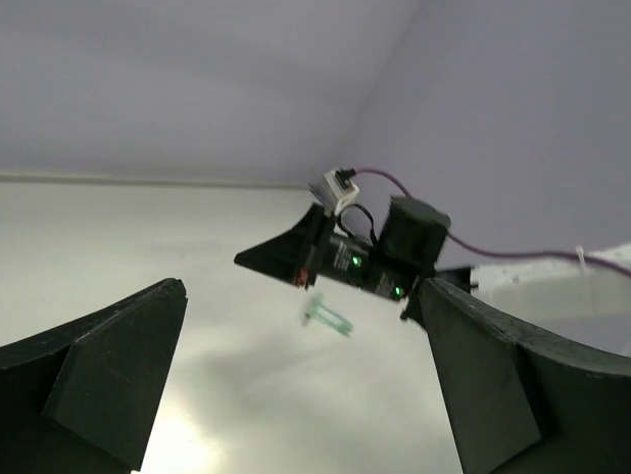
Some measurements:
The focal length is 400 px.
1. Depth reading at pixel 124,413?
a: 21.9 centimetres
b: 10.4 centimetres
b: 10.4 centimetres
2. what depth is pixel 314,370 at
a: 124.7 centimetres
b: 86.0 centimetres
c: 59.3 centimetres
d: 40.9 centimetres
c: 59.3 centimetres
3. What's the as-the-crow-flies distance from pixel 124,413 to pixel 115,464 in cm?
1.2 centimetres
4. Straight-line distance, pixel 625,127 to pixel 314,370?
a: 12.4 centimetres
b: 36.6 centimetres
c: 62.9 centimetres
d: 21.3 centimetres
c: 62.9 centimetres
5. Which is closest to the camera between pixel 541,182 and pixel 115,464?
a: pixel 115,464
b: pixel 541,182
a: pixel 115,464
